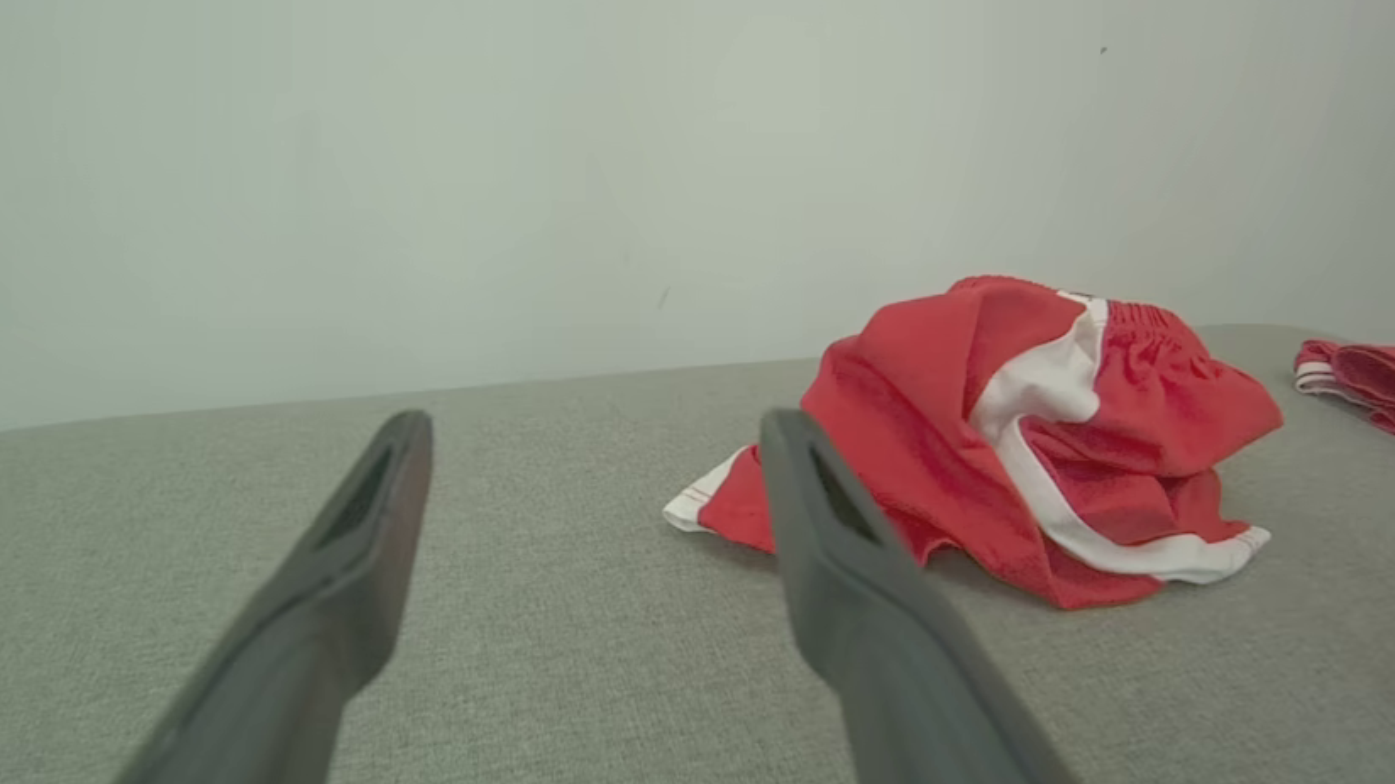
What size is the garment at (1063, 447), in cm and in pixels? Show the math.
True size ≈ 15.6 cm
Endpoints: (805, 395), (1217, 479)
Size in pixels = √((1217 - 805)² + (479 - 395)²) = 420 px
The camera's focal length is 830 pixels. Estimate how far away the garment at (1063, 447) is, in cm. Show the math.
Distance from the camera = focal length × true size / size in pixels = 830 × 15.6 / 420 = 30.8 cm
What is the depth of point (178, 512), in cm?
36.6
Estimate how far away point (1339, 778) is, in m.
0.231
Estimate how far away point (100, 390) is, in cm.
60.8
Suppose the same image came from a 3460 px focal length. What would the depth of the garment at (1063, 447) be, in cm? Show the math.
Distance from the camera = focal length × true size / size in pixels = 3460 × 15.6 / 420 = 128.5 cm
